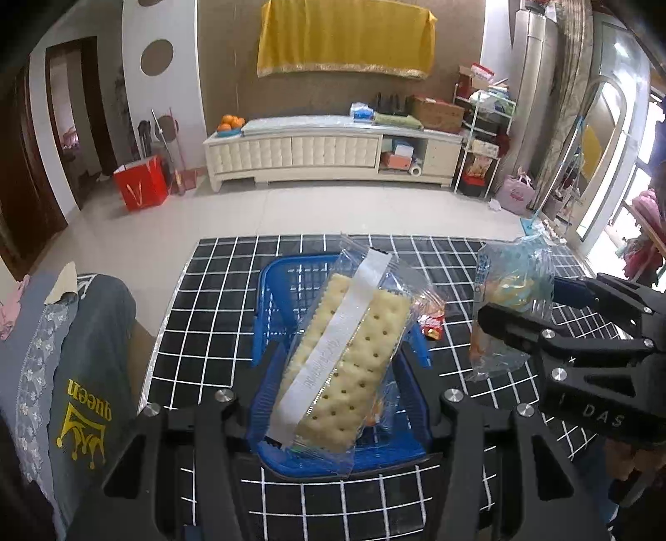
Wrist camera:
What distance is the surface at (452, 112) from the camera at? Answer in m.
The surface at (452, 112) sits about 1.317 m away.

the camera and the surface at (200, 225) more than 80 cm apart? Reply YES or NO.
YES

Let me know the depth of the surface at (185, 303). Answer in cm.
It's roughly 42.3 cm from the lens.

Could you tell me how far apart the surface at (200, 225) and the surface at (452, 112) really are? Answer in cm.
About 176.0 cm apart.

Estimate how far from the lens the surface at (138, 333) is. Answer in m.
Around 0.575 m.

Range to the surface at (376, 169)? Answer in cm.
About 158.1 cm from the camera.

